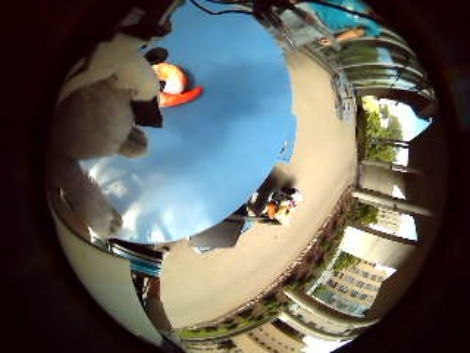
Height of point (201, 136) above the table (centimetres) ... 0.0
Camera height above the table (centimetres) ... 29.5
